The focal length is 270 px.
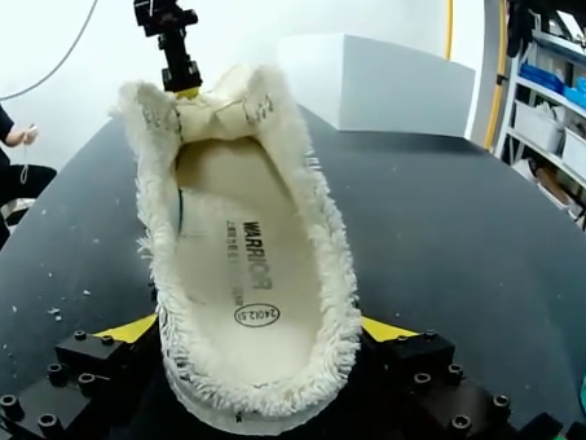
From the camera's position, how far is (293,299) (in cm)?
11.2

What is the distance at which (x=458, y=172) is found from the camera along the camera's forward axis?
296mm

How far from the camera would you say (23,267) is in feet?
0.405

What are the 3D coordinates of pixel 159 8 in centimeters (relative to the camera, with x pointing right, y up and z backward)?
(-7.6, 13.2, -11.5)

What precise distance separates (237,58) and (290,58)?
0.955m

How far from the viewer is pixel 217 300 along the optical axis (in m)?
0.109

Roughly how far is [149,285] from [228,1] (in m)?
1.498

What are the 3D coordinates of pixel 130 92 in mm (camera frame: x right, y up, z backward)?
(-77, 64, -106)

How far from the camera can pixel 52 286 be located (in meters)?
0.117

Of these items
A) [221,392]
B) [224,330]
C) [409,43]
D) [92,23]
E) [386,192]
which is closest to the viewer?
[221,392]

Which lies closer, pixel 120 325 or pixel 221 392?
pixel 221 392

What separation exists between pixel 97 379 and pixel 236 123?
160 mm

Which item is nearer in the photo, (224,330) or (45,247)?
(224,330)

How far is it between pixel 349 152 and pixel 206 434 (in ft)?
0.985

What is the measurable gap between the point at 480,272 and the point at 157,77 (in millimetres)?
1540

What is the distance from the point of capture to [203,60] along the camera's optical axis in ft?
3.990

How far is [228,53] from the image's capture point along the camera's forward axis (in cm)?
123.4

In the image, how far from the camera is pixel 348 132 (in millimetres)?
373

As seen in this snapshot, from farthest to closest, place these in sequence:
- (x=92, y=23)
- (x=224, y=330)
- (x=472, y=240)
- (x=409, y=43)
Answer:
(x=409, y=43)
(x=92, y=23)
(x=472, y=240)
(x=224, y=330)

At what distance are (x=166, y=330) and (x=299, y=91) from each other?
51.8 centimetres

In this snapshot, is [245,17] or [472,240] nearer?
[472,240]

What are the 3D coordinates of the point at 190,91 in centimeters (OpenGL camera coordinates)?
(-7.0, 9.3, -17.0)

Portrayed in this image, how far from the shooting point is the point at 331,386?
77 mm
